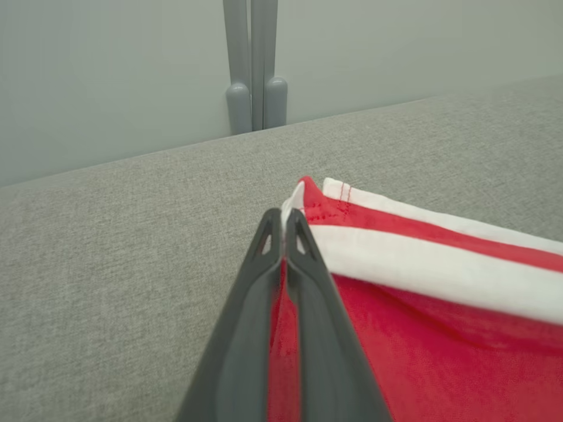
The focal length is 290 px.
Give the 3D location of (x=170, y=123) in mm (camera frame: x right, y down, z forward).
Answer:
(-189, -151, 479)

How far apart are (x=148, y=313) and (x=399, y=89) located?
624 millimetres

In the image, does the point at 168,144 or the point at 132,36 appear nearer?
the point at 132,36

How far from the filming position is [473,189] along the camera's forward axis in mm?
193

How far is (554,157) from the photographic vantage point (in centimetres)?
22.3

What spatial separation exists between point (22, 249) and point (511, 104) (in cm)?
40.4

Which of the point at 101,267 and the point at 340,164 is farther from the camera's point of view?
the point at 340,164

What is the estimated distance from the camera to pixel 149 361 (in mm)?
118

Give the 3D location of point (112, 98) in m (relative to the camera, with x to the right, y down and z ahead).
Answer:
(-0.255, -0.169, 0.414)

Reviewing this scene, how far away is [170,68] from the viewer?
40.7cm

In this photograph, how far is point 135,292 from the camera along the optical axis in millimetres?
135

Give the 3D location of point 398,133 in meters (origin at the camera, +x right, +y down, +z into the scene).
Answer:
(0.093, -0.062, 0.228)

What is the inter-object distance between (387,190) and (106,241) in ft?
0.553

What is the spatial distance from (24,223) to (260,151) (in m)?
0.148

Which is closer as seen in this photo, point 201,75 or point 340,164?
point 340,164

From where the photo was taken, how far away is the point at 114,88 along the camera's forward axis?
0.402 m

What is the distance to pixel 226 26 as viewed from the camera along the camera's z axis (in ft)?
1.265

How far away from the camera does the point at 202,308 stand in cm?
13.3

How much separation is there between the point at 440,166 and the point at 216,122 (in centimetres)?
40.0

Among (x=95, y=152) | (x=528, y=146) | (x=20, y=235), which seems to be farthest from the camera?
(x=95, y=152)

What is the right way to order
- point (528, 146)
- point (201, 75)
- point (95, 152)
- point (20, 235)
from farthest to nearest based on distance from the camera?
point (95, 152) → point (201, 75) → point (528, 146) → point (20, 235)

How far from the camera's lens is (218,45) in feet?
1.323

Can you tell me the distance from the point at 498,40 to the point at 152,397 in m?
0.786
